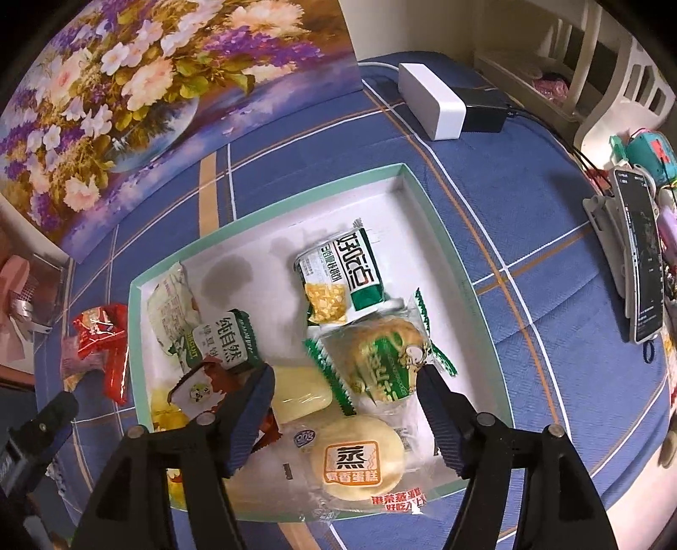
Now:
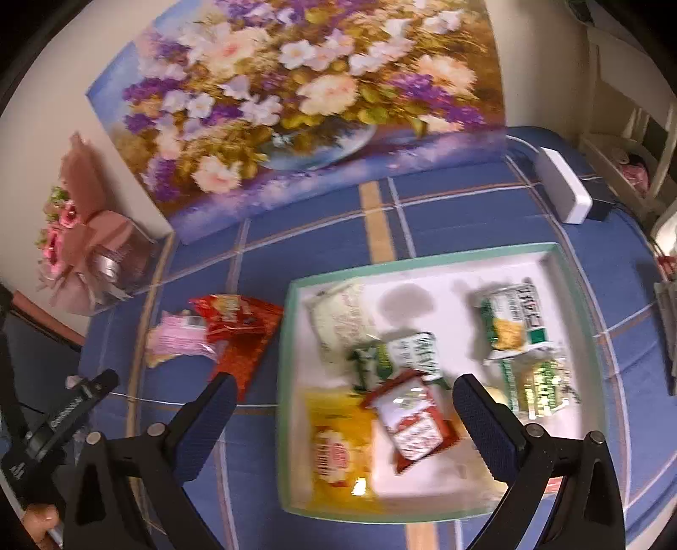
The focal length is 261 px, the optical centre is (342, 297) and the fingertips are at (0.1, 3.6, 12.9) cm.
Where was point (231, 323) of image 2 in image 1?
[97, 335]
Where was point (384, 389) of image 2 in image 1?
[180, 383]
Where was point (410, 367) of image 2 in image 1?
[212, 354]
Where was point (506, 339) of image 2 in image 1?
[324, 309]
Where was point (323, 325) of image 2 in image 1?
[154, 321]
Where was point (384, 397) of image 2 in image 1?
[180, 392]
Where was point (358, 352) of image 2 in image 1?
[174, 343]
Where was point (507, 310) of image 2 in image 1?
[322, 270]
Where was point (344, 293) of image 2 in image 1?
[166, 283]
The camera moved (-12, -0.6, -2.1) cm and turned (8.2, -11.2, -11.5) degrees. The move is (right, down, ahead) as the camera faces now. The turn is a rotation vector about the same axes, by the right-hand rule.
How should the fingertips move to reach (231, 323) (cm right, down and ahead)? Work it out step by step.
In image 1: (97, 335)
Lens distortion: too large to triangulate
Depth ≈ 25.9 cm
Right of the camera ≈ -11.8 cm
Down from the camera ≈ 2.7 cm
From the fingertips = (right, down, depth) - fingertips = (-11.8, 2.7, 25.9) - (0.1, 3.6, 12.9) = (-11.9, -0.9, 13.0) cm
Between the fingers? no
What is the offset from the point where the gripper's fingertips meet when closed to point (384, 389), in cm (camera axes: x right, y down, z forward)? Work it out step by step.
In image 1: (180, 383)
Lens distortion: too large to triangulate
Depth ≈ 17.3 cm
Right of the camera ≈ 2.9 cm
Down from the camera ≈ 6.4 cm
From the fingertips = (right, down, depth) - fingertips = (2.9, 6.4, 17.3) - (0.1, 3.6, 12.9) = (2.8, 2.8, 4.4) cm
Between the fingers? no
